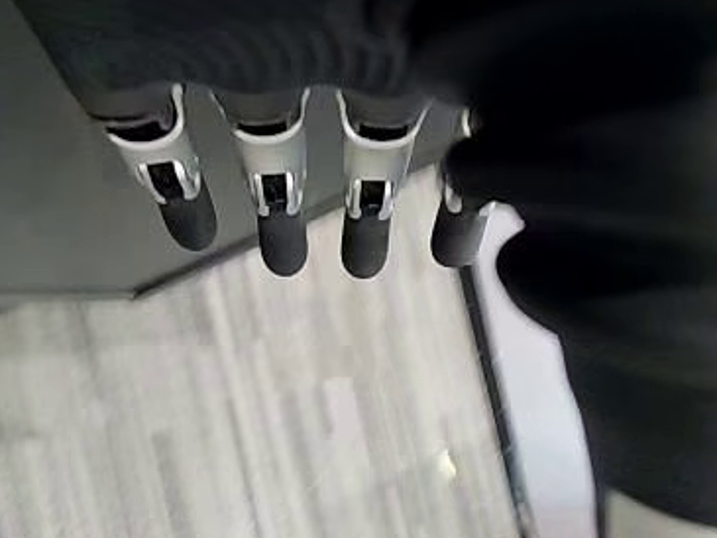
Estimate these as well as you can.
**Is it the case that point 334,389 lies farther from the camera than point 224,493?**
yes

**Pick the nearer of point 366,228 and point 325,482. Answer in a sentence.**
Point 366,228 is closer to the camera.

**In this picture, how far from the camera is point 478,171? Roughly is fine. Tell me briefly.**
Around 7 centimetres.

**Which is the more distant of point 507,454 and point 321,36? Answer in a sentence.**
Point 507,454 is more distant.

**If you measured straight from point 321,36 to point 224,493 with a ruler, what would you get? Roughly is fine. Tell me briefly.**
About 81 centimetres.

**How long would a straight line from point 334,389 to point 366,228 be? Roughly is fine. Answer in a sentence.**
I get 87 centimetres.

